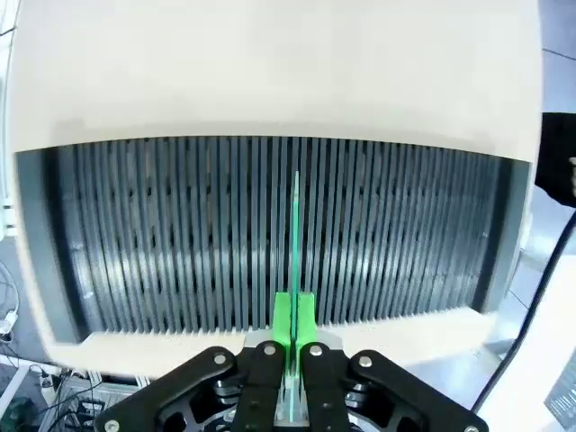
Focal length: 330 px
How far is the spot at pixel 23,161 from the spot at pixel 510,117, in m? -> 0.485 metres.
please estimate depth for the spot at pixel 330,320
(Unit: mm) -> 308 millimetres.
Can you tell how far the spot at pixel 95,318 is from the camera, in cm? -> 25.6 centimetres.
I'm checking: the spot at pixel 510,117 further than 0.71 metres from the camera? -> No.
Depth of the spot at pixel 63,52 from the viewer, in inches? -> 8.1 inches.
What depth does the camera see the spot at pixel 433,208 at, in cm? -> 29.0 centimetres.
